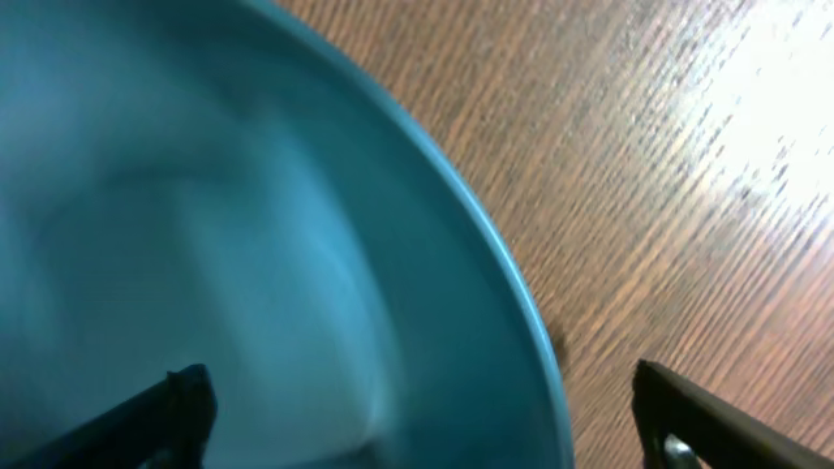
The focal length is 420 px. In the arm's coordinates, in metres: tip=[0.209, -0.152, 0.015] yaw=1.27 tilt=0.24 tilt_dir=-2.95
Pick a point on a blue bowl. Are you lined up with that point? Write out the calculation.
Blue bowl: pixel (248, 229)
Where the gripper would land: (424, 333)
Error right in the picture ≈ -0.051 m
Error up in the picture ≈ 0.029 m
Picture right, in the arm's axes = (cos(yaw), sin(yaw)) = (cos(1.27), sin(1.27)) = (0.296, 0.955)
Picture up, in the arm's axes = (-sin(yaw), cos(yaw)) = (-0.955, 0.296)
Move = error right · picture right + error up · picture up = -0.051 · (0.296, 0.955) + 0.029 · (-0.955, 0.296) = (-0.043, -0.040) m
Target = tip + move = (0.209, -0.152) + (-0.043, -0.040) = (0.166, -0.192) m
Length of the move = √((-0.043)² + (-0.040)²) = 0.059 m
Lined up (within 0.02 m)? 0.059 ≥ 0.02, so no
